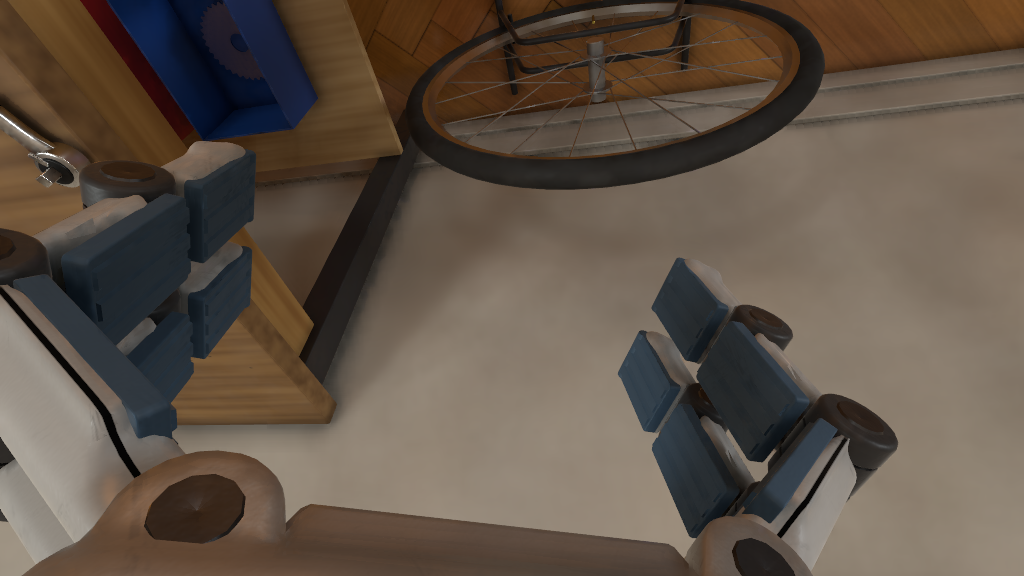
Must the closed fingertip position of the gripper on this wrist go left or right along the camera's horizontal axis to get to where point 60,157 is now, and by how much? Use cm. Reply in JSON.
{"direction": "left", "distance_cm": 34.7}

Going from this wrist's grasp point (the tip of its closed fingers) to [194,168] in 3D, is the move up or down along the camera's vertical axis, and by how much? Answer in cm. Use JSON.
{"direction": "up", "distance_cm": 2.3}

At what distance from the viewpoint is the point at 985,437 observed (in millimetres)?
551

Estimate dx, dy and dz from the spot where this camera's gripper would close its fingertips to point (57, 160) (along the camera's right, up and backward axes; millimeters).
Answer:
(-350, 99, -244)

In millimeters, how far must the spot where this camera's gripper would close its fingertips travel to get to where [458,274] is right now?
760

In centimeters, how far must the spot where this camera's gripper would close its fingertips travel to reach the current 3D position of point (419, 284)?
77.1

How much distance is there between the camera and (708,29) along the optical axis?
1.077 m

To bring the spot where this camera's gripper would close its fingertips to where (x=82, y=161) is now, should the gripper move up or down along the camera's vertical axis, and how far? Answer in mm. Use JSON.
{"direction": "up", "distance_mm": 102}

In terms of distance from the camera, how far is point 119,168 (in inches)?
3.70

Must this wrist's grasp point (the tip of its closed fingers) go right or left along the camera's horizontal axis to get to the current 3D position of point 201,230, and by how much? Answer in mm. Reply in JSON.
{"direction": "left", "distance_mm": 53}

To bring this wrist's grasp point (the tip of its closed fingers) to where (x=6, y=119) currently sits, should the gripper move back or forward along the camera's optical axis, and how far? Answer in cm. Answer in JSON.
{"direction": "forward", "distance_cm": 22.6}

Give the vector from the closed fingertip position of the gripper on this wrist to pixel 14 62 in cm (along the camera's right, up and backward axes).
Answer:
(-34.8, 16.2, -20.8)

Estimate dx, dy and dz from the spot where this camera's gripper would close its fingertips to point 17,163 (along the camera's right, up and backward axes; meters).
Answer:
(-0.410, 0.104, -0.272)

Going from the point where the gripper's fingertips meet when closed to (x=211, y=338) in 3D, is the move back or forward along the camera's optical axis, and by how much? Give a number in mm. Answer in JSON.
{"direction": "back", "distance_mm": 26}

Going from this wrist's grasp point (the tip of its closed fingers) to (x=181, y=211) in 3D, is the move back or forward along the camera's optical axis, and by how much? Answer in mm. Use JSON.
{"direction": "back", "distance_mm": 54}

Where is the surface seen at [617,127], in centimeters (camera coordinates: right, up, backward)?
(24.6, 37.4, -113.9)

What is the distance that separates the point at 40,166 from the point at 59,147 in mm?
22

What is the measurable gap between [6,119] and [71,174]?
52 millimetres

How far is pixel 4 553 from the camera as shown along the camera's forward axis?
2.204 feet
